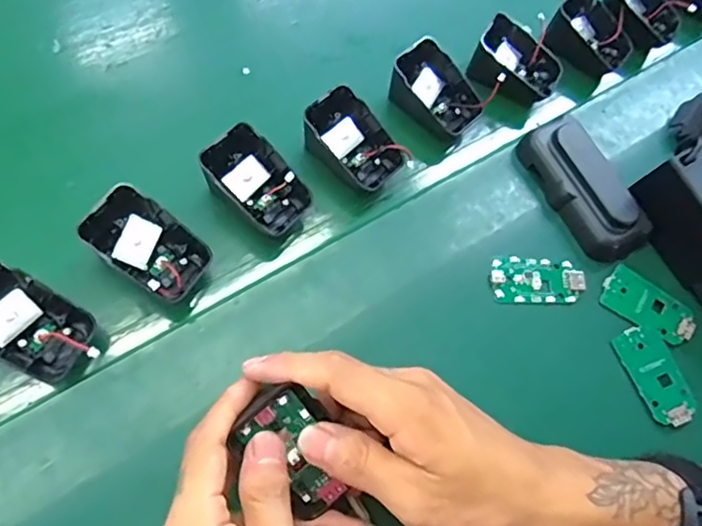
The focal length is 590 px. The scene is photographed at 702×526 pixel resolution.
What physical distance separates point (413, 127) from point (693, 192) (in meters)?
0.20

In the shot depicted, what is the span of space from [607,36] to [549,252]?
0.689 feet

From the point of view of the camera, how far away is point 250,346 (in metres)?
0.35

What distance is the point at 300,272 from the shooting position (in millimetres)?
373

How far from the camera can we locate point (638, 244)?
16.22 inches

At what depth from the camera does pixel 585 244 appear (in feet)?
1.35

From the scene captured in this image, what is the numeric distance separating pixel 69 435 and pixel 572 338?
0.30m

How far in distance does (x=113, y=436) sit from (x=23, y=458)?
1.69 inches

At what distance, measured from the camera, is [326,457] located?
10.72 inches

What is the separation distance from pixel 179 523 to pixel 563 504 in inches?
6.71

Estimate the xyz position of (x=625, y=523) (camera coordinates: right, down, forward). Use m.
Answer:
(0.128, 0.121, 0.274)

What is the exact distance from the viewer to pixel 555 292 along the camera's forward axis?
394mm

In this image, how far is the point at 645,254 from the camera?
0.43 m

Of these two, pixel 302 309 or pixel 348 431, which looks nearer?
pixel 348 431

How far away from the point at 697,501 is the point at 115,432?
295 mm

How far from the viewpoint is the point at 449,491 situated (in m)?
0.26

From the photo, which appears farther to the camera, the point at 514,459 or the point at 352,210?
the point at 352,210

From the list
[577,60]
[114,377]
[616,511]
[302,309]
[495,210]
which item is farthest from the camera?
[577,60]

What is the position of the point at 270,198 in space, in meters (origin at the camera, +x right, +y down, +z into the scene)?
(-0.052, -0.042, 0.381)

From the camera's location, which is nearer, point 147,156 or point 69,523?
point 69,523

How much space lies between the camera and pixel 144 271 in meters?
0.35

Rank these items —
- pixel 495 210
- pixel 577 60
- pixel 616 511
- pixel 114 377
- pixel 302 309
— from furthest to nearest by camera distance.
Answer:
pixel 577 60
pixel 495 210
pixel 302 309
pixel 114 377
pixel 616 511

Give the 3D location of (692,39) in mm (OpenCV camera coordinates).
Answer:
(319, -209, 551)
